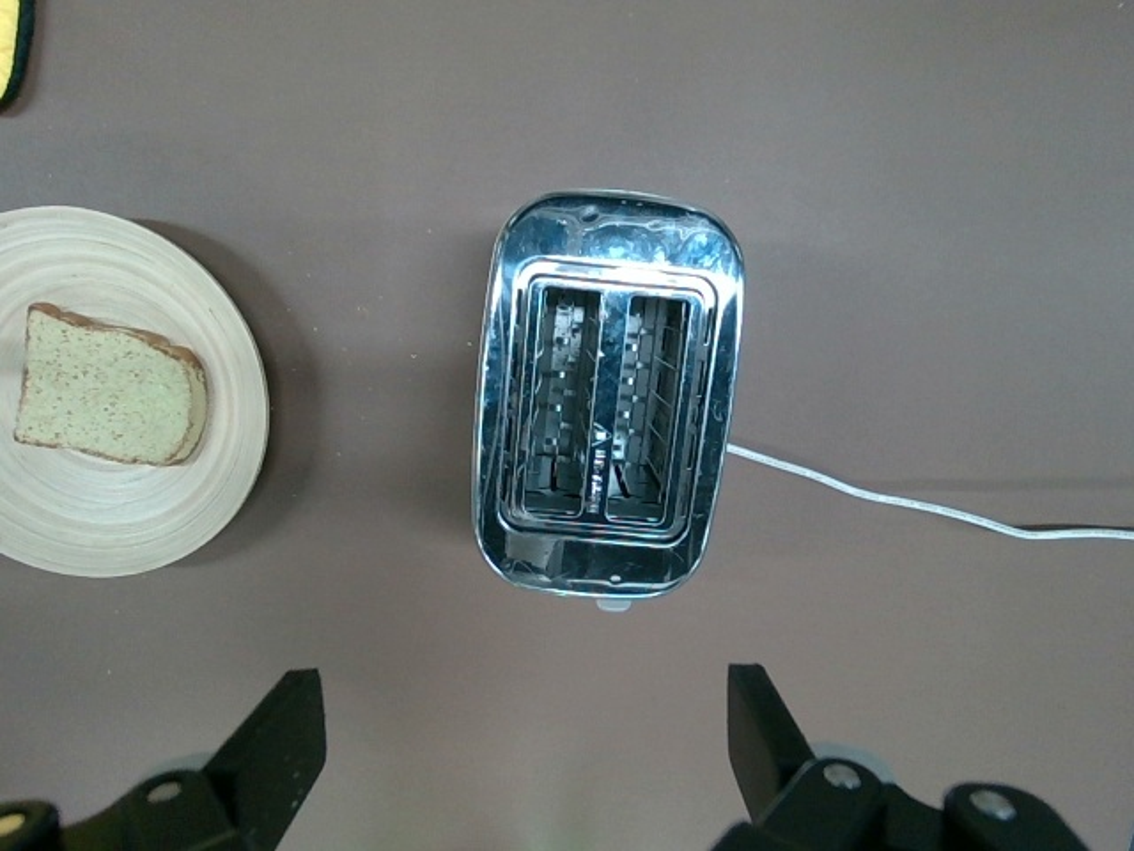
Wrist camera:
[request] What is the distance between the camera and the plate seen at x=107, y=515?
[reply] 59.4 centimeters
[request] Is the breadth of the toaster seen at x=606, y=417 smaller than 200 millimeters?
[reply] yes
